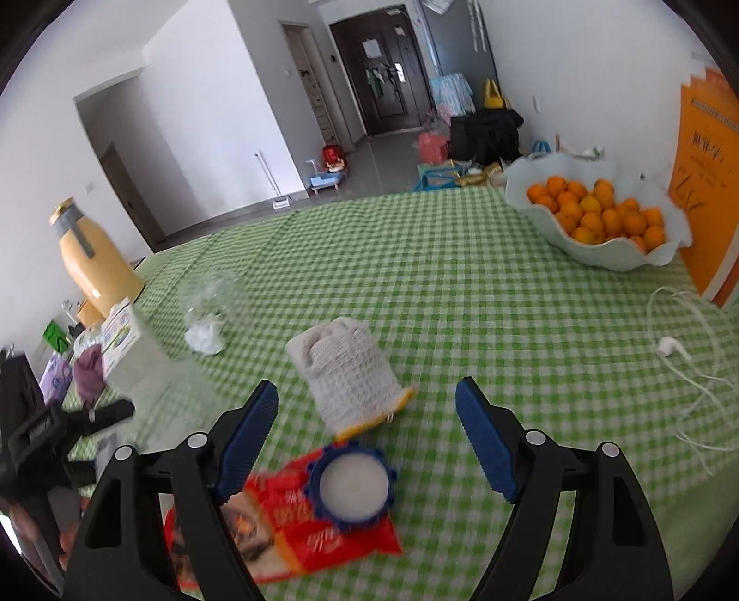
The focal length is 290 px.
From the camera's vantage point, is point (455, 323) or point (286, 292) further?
point (286, 292)

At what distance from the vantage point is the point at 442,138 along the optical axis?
193.2 centimetres

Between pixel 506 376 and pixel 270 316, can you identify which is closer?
pixel 506 376

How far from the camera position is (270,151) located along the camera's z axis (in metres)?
2.392

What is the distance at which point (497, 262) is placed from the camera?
258 mm

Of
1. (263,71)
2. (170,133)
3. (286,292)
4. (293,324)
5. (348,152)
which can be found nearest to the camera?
(293,324)

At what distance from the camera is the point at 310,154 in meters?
2.700

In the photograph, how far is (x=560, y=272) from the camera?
8.85 inches

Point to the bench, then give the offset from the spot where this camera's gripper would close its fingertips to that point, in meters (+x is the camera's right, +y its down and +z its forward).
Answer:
[462,276], offset (0.089, -0.064, 0.130)

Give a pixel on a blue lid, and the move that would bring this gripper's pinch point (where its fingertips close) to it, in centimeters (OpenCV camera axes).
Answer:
(353, 483), offset (-0.9, 6.1, 0.6)

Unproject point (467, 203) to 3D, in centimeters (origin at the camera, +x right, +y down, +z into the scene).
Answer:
(13.5, -13.9, 35.3)

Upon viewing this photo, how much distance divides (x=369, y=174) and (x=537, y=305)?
9.270 ft

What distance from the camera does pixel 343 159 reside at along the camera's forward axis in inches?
110.08

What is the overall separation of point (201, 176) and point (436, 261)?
11.635 feet

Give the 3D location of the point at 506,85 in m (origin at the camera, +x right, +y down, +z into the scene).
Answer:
(1.078, -1.714, 1.511)

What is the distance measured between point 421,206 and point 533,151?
1371 millimetres

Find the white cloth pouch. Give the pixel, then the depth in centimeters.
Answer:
[349, 370], 16.2 centimeters

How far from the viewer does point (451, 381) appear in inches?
7.50

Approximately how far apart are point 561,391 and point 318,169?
304.0 cm

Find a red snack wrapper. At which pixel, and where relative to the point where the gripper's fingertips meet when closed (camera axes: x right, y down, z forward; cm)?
[296,522], offset (-4.2, 8.9, -0.3)

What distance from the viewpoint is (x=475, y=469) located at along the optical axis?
0.143m

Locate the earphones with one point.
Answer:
(675,346)
